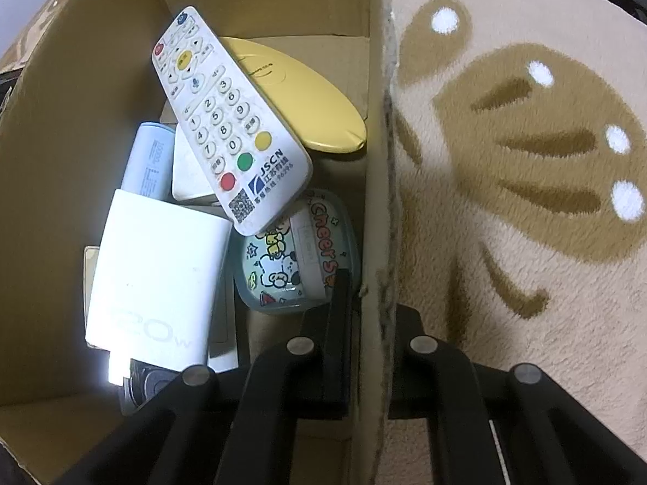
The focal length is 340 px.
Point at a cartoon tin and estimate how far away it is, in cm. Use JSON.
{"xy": [300, 251], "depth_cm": 13.9}
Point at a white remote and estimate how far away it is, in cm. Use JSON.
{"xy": [229, 115], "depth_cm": 13.7}
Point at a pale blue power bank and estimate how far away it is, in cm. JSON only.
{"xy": [149, 163], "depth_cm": 15.2}
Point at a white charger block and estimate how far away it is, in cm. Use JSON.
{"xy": [158, 277], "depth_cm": 10.7}
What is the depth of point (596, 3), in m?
0.26
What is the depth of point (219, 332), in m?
0.13
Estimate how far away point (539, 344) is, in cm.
14.5
